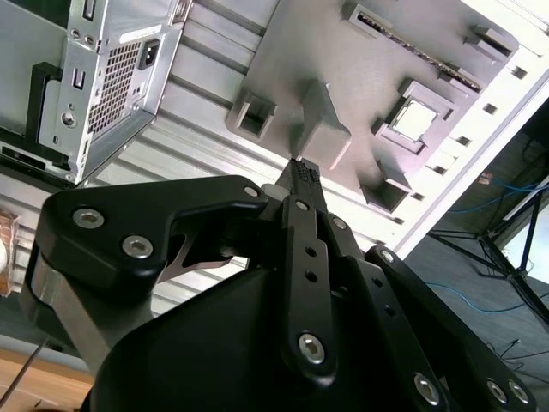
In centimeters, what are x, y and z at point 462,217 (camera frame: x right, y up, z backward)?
(80.6, -5.8, -143.7)

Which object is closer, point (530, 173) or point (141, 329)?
point (141, 329)

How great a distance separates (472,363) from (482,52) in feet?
1.054

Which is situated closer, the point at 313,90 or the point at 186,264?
the point at 186,264

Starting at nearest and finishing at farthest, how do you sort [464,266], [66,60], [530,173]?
1. [66,60]
2. [530,173]
3. [464,266]

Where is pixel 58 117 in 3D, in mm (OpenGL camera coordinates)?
(-126, 51, -197)

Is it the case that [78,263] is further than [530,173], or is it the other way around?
[530,173]

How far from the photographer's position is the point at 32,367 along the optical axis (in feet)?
2.776

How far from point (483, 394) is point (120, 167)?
1.354ft

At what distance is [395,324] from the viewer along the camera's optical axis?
8.0 centimetres

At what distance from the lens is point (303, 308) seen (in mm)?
73

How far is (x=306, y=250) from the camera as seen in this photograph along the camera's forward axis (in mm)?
96

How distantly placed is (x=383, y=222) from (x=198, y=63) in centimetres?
28.7

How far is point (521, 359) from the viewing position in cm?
191.8

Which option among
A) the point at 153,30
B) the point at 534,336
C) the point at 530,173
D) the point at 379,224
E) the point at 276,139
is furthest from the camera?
the point at 534,336

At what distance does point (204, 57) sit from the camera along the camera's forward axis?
337mm

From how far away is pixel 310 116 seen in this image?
0.908ft

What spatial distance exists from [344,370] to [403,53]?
0.327 metres

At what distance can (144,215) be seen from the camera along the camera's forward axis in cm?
8.3

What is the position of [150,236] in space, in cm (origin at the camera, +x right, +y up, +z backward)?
(-2.8, -0.7, -7.8)

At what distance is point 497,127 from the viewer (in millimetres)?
364

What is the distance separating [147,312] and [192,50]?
31.8cm

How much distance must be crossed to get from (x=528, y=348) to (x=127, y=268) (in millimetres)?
2451
